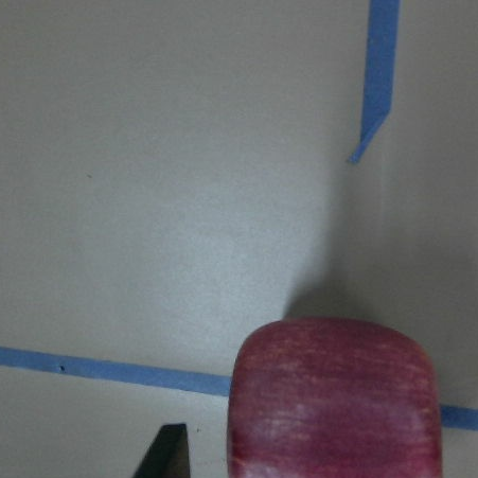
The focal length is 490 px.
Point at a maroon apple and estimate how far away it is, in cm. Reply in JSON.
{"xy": [335, 418], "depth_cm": 13.6}
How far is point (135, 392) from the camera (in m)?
0.227
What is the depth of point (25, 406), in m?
0.242
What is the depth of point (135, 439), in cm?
23.4
